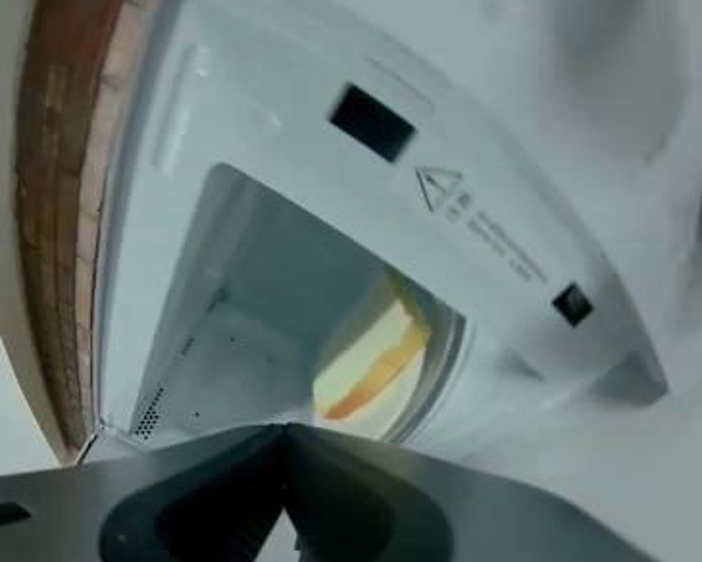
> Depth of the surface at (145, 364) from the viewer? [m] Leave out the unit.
0.144
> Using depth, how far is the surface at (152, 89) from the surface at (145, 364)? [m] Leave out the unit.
0.151
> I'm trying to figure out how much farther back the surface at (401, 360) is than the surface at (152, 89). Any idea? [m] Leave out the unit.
0.153
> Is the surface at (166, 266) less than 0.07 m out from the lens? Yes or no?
no
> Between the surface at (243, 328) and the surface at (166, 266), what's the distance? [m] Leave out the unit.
0.337
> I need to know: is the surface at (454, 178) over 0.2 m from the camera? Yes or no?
no
